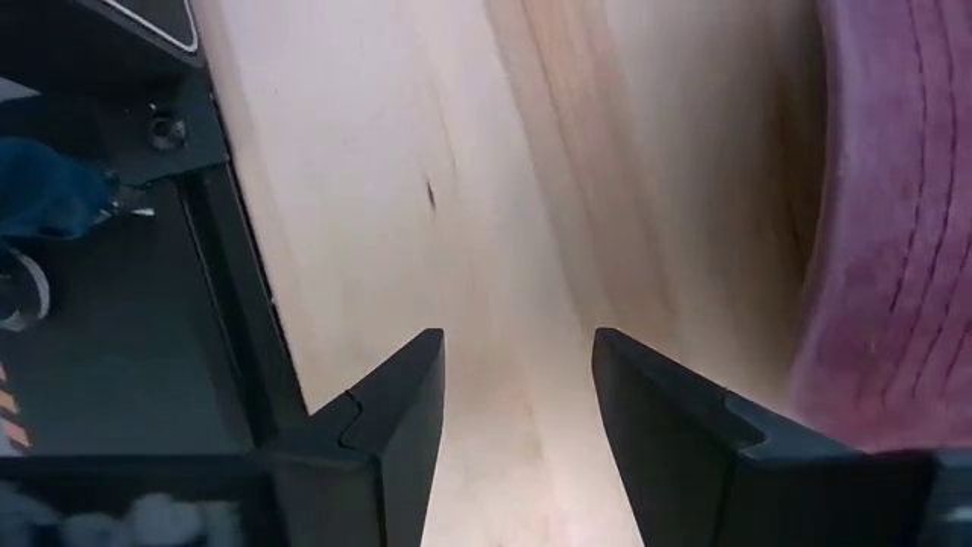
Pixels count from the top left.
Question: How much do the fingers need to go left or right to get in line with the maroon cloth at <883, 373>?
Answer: Right: 0.071 m.

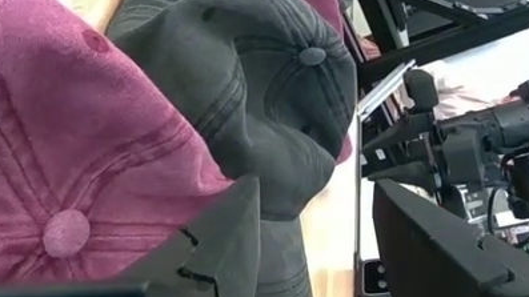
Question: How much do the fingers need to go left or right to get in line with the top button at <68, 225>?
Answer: Left: 0.080 m.

